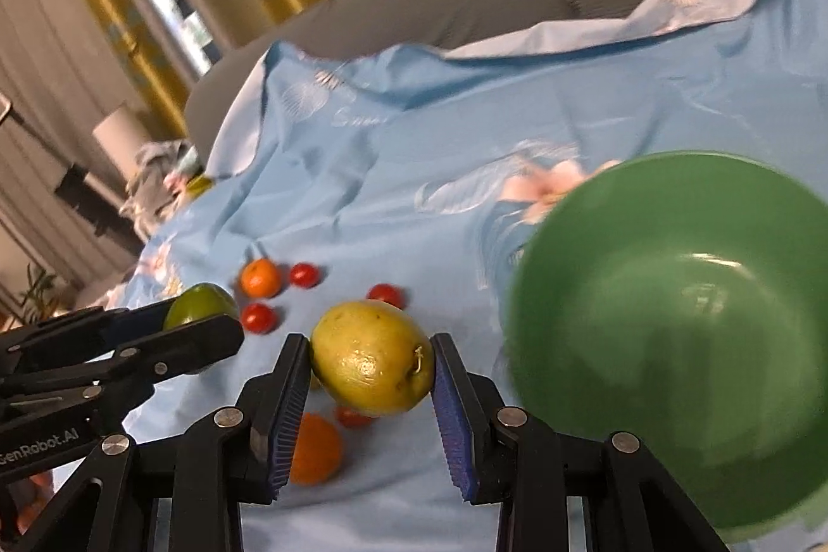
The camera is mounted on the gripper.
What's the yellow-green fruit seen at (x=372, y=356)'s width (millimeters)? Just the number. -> 33
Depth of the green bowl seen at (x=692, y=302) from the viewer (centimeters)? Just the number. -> 17.5
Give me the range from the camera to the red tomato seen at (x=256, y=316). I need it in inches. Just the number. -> 13.4
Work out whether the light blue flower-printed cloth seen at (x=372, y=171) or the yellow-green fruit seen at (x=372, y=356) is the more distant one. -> light blue flower-printed cloth
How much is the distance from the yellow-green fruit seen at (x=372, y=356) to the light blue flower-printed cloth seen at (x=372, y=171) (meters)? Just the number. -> 0.383
